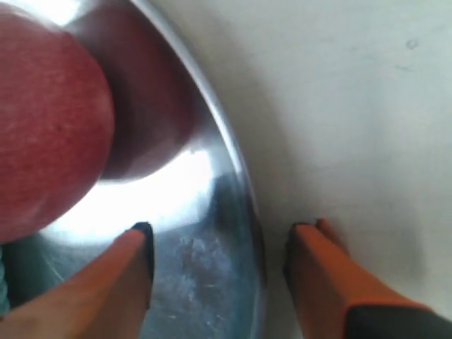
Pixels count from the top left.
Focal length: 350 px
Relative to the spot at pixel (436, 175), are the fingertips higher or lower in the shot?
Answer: Lower.
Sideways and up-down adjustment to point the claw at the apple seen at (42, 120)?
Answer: Left 5.1 centimetres, up 4.6 centimetres.
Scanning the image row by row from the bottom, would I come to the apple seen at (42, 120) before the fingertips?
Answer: No.
